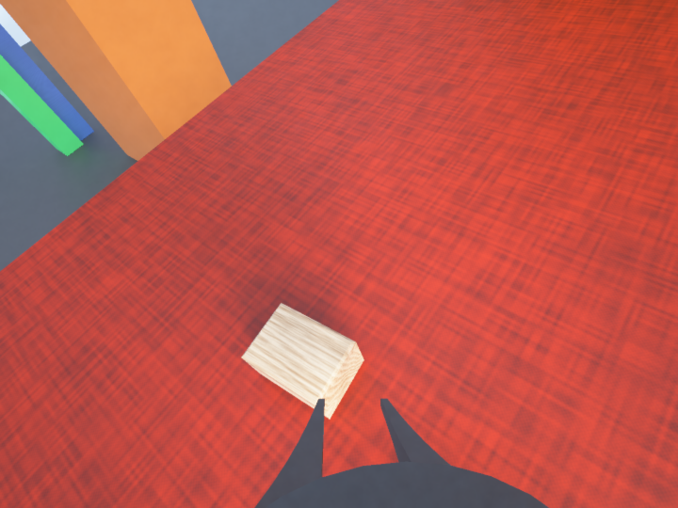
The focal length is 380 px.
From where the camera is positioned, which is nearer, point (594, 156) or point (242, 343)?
point (242, 343)

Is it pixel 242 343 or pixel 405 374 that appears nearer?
pixel 405 374

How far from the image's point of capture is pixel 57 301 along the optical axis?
29.1 cm

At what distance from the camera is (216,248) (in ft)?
0.944

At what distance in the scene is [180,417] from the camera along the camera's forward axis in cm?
21.9

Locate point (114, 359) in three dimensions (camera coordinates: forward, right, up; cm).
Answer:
(25.0, -14.6, -6.9)

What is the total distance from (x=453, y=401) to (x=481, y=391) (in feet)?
0.049

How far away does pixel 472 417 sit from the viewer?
18.8 cm

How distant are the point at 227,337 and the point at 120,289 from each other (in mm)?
105

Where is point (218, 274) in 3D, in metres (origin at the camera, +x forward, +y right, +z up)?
(0.273, -0.085, -0.014)

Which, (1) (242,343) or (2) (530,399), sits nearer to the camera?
(2) (530,399)

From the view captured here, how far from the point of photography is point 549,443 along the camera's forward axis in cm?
17.5

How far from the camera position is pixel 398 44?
399 mm

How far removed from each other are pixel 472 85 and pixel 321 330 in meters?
0.263

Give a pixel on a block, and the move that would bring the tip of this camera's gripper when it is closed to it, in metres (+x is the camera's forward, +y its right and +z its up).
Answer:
(305, 357), offset (0.029, -0.023, 0.011)

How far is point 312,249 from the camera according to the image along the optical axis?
26.8 centimetres

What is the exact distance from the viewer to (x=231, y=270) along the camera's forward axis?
27.3 centimetres

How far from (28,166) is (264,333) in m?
2.489
